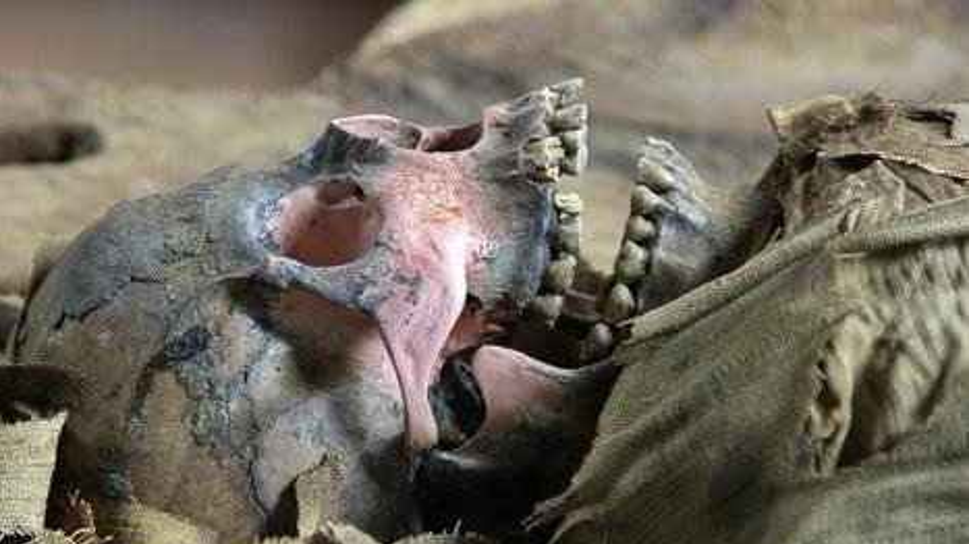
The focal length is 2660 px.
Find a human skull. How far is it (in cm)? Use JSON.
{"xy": [306, 310], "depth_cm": 81.8}
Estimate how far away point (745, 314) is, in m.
0.753
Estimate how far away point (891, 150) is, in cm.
81.3
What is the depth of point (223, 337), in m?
0.815
